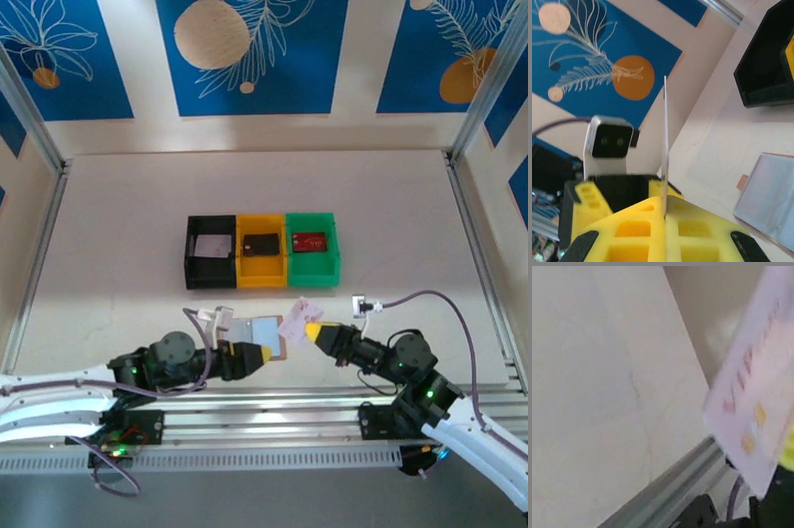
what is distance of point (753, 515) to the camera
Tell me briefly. Roughly 37.1 cm from the viewpoint.
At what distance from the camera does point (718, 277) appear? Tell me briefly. 69.0 cm or so.
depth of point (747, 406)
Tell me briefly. Around 11.9 cm.
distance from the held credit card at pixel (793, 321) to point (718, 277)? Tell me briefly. Straight line: 57.4 cm.
